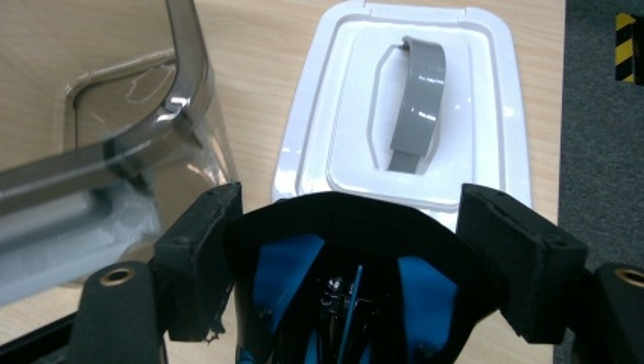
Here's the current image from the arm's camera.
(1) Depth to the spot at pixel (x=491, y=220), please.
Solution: 3.2 inches
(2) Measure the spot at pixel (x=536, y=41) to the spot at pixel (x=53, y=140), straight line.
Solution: 16.4 inches
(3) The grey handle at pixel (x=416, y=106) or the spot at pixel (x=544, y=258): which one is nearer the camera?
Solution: the spot at pixel (x=544, y=258)
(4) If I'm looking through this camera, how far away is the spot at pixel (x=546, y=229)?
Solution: 2.7 inches
